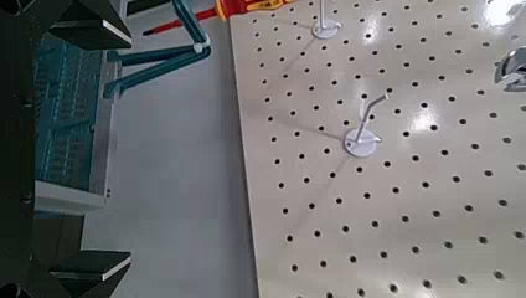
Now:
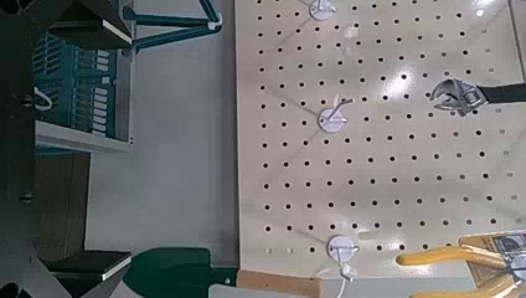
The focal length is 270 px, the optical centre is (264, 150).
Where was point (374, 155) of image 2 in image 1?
[428, 179]
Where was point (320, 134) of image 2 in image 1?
[350, 161]
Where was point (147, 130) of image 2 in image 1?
[145, 188]
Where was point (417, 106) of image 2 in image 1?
[470, 108]
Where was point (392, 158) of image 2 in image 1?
[456, 178]
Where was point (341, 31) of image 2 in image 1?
[352, 45]
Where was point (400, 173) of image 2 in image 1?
[473, 197]
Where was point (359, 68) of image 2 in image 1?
[382, 79]
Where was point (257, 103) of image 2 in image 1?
[266, 137]
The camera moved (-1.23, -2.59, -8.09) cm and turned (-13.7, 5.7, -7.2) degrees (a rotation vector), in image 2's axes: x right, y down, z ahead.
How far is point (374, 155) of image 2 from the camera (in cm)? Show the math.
In image 1: (428, 179)
Lens distortion: small
Without the rotation = (428, 179) rotated by (13.7, -5.7, 7.2) degrees = (392, 132)
Disparity in y = 132 − 155 = -23 px
Pixels from centre = 132 − 150 = -18 px
Depth = (focal length × move down − pixels from centre × move ahead) ÷ disparity = (270 × (-2.59) − (-18) × (-8.09)) ÷ (-23) = (-699.3 − 145.62) ÷ (-23) = -844.92 ÷ (-23) = 36.7 cm
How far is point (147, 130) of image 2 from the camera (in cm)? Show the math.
In image 1: (145, 188)
Lens distortion: small
Without the rotation = (145, 188) rotated by (13.7, -5.7, 7.2) degrees = (111, 106)
Disparity in x = 111 − 147 = -36 px
Pixels from centre = 111 − 264 = -153 px
Depth = (focal length × move right − pixels from centre × move ahead) ÷ disparity = (270 × (-1.23) − (-153) × (-8.09)) ÷ (-36) = (-332.1 − 1237.77) ÷ (-36) = -1569.87 ÷ (-36) = 43.6 cm
